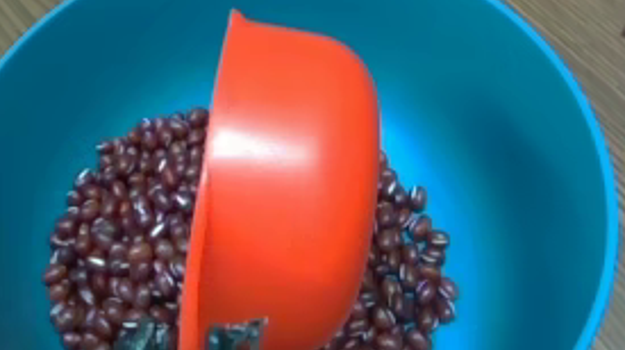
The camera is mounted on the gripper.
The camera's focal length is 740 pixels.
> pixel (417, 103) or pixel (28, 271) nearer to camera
Pixel (28, 271)
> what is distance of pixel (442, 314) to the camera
22.7 centimetres
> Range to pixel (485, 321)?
21.9 centimetres
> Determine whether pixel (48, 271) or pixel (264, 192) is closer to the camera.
Pixel (264, 192)
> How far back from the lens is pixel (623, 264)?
28.8 centimetres
